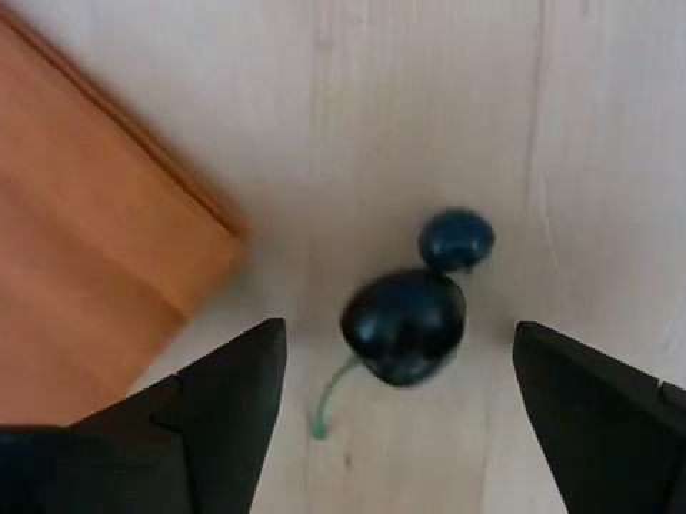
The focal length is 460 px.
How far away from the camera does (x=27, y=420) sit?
0.115 metres

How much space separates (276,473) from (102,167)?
0.289 feet

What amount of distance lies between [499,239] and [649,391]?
0.049m

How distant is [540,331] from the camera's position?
95 millimetres

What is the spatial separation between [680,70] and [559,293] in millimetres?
57

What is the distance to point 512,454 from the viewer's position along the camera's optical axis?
121 mm

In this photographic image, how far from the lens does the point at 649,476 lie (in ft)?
0.203

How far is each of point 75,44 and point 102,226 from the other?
0.040 metres

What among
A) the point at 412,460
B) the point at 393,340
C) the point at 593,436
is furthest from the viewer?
the point at 412,460

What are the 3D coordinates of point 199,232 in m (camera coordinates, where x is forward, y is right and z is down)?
(0.104, -0.032, -0.006)

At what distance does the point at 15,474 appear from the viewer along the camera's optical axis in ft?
0.118

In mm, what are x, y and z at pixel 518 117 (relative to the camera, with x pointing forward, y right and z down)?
(104, 40, -32)

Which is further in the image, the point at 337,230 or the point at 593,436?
the point at 337,230

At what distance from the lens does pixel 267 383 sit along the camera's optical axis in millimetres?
91

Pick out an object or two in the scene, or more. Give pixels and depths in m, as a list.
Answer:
- dark purple-black berry [403, 327]: 0.099 m
- smaller dark berry [456, 239]: 0.099 m
- flat orange-brown block [26, 214]: 0.104 m

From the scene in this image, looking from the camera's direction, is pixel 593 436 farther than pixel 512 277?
No

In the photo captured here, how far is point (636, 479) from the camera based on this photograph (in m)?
0.064

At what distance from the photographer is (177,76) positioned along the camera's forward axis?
0.342 ft
